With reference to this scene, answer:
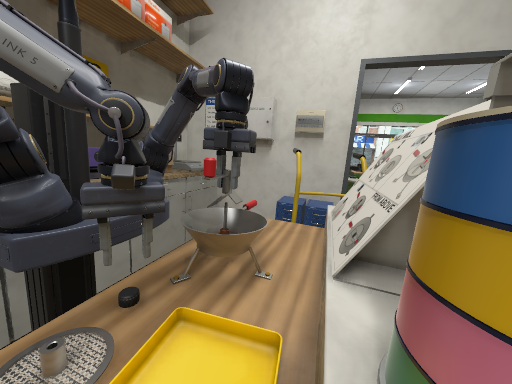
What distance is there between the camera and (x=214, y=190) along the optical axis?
8.913 ft

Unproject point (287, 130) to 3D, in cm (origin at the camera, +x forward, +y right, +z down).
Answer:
(252.0, 38.1, -74.4)

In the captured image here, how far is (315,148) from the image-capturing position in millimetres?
2444

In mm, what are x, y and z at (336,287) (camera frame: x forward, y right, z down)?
(297, 115, 136)

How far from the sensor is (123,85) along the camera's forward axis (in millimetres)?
2007

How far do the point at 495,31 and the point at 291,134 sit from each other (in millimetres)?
1939

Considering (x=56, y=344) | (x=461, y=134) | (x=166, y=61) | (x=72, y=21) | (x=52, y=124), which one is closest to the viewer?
(x=461, y=134)

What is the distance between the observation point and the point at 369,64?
85.13 inches

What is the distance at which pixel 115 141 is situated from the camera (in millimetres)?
294

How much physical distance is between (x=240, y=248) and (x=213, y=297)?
0.354 ft

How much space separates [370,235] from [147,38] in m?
2.352

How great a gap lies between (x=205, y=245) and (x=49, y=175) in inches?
16.58

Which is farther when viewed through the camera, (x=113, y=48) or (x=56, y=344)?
(x=113, y=48)

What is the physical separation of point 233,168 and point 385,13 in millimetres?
2686

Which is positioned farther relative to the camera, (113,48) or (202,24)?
(202,24)

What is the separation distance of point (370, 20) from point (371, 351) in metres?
2.873

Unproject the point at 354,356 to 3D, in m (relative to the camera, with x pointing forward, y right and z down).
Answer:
(0.194, 0.092, 0.153)

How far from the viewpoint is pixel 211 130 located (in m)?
0.452

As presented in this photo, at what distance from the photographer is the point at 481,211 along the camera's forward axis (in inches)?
3.92

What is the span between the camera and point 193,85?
1.929 feet

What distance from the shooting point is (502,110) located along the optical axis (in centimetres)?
9.3

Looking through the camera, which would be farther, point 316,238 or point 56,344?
point 316,238

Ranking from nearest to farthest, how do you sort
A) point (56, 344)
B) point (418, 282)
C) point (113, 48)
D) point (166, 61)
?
point (418, 282)
point (56, 344)
point (113, 48)
point (166, 61)
